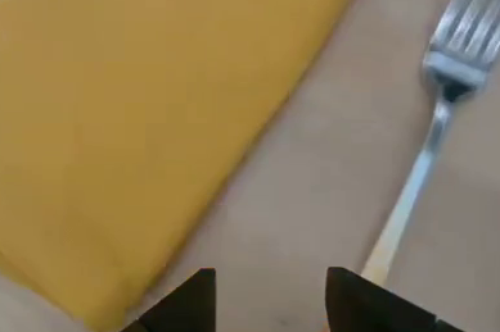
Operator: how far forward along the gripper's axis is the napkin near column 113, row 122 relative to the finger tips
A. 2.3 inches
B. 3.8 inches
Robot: A. 2.3 inches
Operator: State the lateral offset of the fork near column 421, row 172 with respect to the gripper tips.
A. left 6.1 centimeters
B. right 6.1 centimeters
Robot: B. right 6.1 centimeters
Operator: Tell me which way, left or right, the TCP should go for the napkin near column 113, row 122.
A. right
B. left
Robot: B. left
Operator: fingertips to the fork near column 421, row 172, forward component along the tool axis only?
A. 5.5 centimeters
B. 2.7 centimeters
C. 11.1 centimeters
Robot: A. 5.5 centimeters
